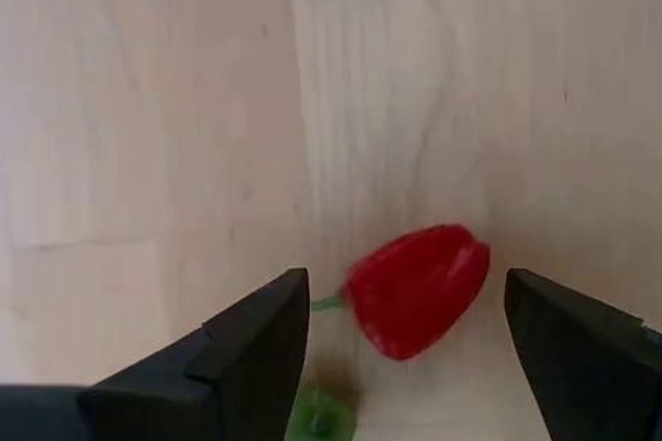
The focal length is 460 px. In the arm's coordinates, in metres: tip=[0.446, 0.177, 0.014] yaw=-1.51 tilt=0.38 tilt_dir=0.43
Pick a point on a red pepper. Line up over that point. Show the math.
Red pepper: at (413, 283)
Going straight down, the gripper lands at: (414, 295)
Error right in the image ≈ 0.000 m
Error up in the image ≈ 0.004 m
Image right, in the arm's axes = (cos(yaw), sin(yaw)) = (cos(-1.51), sin(-1.51)) = (0.061, -0.998)
Image up, in the arm's axes = (-sin(yaw), cos(yaw)) = (0.998, 0.061)
Move = error right × image right + error up × image up = 0.000 × (0.061, -0.998) + 0.004 × (0.998, 0.061) = (0.004, 0.000) m
New position = tip + move = (0.446, 0.177) + (0.004, 0.000) = (0.450, 0.177) m
Distance to move = √(0.004² + 0.000²) = 0.004 m
Lined up already (within 0.02 m)? 0.004 < 0.02, so yes
